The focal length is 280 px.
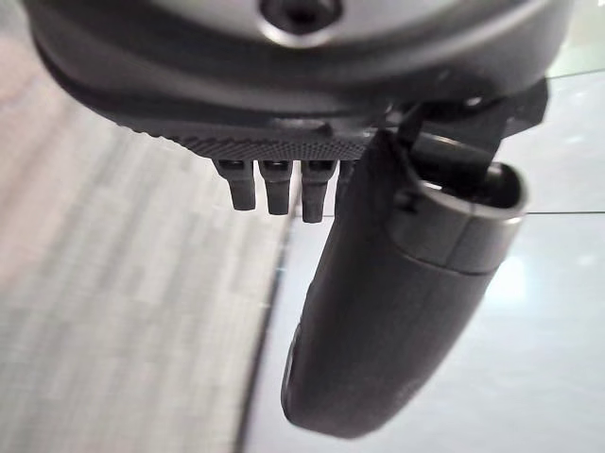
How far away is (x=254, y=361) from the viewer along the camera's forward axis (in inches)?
41.24

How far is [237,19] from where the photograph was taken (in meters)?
0.04

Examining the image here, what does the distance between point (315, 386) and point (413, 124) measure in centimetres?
6.7

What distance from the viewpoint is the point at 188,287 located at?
0.84m

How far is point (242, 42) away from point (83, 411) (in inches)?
33.19

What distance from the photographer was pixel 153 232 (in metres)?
0.76

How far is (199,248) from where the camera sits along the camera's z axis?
0.88 m

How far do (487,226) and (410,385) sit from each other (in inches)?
1.68

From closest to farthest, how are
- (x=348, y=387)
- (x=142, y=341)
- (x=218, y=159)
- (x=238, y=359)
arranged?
1. (x=348, y=387)
2. (x=218, y=159)
3. (x=142, y=341)
4. (x=238, y=359)

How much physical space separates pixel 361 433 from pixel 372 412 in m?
0.01

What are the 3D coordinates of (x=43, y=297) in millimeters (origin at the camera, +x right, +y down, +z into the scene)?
(-525, 124, 572)

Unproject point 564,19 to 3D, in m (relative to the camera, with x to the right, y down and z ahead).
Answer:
(0.038, -0.032, 0.041)

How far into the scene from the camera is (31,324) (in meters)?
0.55

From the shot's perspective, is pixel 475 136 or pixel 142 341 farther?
pixel 142 341

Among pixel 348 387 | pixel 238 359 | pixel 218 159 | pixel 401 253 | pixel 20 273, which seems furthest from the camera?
pixel 238 359

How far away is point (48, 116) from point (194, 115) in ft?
2.55

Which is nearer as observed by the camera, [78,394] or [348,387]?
[348,387]

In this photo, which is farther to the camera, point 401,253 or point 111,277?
point 111,277

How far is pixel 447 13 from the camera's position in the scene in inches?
1.49

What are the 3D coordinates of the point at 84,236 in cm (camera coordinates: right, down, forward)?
(-48.8, 0.1, 63.4)

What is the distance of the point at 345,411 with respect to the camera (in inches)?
3.10

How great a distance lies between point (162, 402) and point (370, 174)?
914 millimetres

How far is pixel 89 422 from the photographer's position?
61.9 centimetres
